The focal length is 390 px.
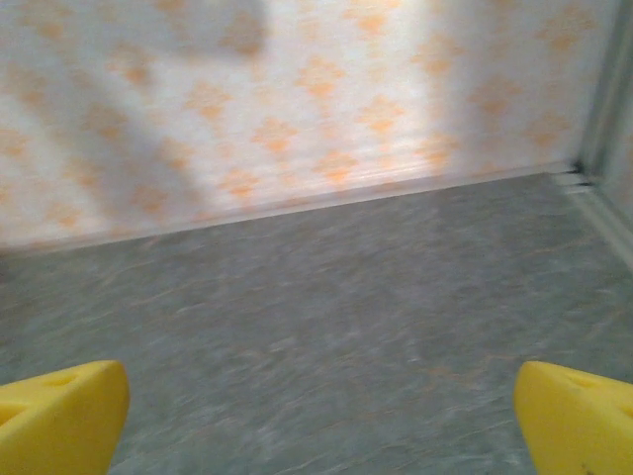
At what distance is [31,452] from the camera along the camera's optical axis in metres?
0.065

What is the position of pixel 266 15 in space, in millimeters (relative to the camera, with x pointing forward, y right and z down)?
(424, -60, -242)

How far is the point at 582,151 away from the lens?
0.526 meters

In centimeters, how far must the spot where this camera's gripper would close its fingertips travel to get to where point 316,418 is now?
25.7

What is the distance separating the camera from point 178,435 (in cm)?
33.2

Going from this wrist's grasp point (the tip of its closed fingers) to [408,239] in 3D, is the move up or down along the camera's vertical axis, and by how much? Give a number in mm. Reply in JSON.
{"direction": "up", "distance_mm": 28}

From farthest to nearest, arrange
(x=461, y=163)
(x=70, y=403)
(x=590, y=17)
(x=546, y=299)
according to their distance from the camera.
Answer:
1. (x=461, y=163)
2. (x=590, y=17)
3. (x=546, y=299)
4. (x=70, y=403)

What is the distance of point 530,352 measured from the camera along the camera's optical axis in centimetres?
32.8

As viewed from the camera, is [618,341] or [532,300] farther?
[532,300]

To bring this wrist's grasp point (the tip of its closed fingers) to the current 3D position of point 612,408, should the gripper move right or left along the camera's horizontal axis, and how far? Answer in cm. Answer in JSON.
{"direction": "right", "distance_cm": 5.2}

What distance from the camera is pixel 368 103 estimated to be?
489 mm

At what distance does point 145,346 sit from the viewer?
1.352ft

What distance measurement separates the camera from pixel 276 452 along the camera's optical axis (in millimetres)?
306

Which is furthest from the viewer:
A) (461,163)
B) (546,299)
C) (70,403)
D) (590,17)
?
(461,163)

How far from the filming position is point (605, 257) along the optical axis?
38.6 centimetres

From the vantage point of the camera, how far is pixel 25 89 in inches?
18.54

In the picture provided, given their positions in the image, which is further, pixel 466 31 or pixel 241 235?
pixel 241 235

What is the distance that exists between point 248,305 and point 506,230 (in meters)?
0.305

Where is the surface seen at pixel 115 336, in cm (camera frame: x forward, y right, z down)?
(43.2, -23.1, 11.5)

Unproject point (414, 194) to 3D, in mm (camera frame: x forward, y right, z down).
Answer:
(523, 127, -54)

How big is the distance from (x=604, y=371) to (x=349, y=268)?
247 mm

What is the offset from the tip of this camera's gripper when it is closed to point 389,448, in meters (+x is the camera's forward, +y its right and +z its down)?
(0.200, 0.052, 0.128)

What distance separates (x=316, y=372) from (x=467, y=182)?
0.329m

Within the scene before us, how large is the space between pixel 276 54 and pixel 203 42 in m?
0.084

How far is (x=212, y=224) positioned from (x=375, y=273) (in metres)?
0.261

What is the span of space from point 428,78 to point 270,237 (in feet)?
0.920

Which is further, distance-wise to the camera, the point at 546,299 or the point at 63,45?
the point at 63,45
